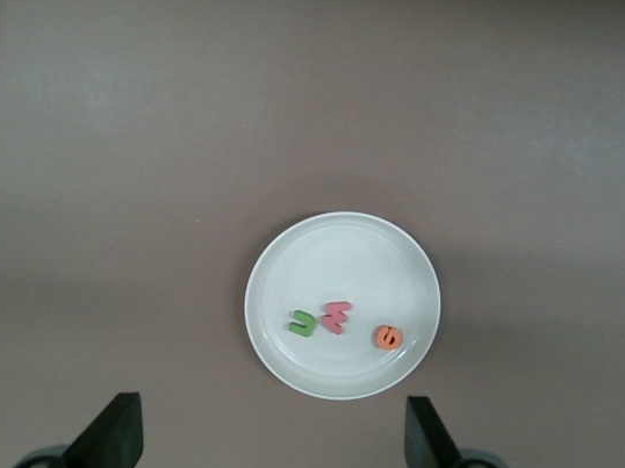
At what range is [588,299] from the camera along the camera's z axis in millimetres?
479

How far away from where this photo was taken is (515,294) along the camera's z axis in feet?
1.57

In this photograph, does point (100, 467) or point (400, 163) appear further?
point (400, 163)

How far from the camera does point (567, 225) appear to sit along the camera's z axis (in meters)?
0.47

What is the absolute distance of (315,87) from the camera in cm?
44.4

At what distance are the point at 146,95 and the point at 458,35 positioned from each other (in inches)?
12.22

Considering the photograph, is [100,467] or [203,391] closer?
[100,467]

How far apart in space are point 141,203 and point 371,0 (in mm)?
303

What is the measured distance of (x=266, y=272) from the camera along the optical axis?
1.493 ft

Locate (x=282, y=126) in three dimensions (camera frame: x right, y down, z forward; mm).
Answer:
(-30, -107, 449)

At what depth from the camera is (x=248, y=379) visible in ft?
1.60

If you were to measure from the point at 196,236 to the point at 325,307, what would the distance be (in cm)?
15.3

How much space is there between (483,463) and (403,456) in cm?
44.7

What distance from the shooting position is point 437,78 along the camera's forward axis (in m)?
0.45

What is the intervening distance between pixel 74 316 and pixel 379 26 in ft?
1.42

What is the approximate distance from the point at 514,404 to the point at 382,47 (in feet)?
1.33

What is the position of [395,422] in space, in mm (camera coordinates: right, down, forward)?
(93, 210, 496)

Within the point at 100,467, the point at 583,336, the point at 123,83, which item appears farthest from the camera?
the point at 583,336

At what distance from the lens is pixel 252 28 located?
1.428ft

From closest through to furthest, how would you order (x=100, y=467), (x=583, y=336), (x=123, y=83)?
(x=100, y=467), (x=123, y=83), (x=583, y=336)

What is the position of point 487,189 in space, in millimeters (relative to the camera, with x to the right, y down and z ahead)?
(179, -45, 461)

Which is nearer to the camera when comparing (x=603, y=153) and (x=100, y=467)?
(x=100, y=467)

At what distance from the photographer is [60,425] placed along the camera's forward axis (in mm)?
492
